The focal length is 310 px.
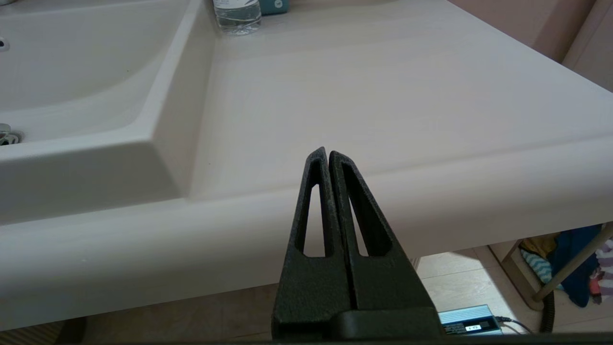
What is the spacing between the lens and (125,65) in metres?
0.432

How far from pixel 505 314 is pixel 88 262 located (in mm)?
1074

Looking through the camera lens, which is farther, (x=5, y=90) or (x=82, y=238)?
(x=5, y=90)

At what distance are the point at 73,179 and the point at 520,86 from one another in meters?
0.376

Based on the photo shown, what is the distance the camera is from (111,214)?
206 millimetres

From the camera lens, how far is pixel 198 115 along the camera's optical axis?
28.7 cm

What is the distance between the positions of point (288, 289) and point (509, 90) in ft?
1.014

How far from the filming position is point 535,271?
918 millimetres

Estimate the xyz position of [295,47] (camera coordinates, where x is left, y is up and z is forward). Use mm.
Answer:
(17, 161, 390)

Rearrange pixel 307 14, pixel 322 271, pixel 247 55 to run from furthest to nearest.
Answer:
pixel 307 14 > pixel 247 55 > pixel 322 271

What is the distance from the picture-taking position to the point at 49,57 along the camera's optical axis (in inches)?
16.66

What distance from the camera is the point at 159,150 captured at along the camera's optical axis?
0.640 ft

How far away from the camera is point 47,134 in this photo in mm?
387

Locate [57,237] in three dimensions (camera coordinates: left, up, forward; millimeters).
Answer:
(161, -41, 195)

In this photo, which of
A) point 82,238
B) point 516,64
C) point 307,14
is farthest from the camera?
point 307,14

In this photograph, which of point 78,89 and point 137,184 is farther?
point 78,89

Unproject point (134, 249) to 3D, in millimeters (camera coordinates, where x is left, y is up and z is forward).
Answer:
(110, -48, 194)

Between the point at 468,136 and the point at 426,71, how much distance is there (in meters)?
0.108

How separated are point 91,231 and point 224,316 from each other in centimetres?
81.2

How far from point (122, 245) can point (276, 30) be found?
1.148 ft

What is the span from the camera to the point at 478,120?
0.261 meters

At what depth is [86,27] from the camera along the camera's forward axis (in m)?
0.414

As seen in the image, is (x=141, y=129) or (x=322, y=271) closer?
(x=322, y=271)
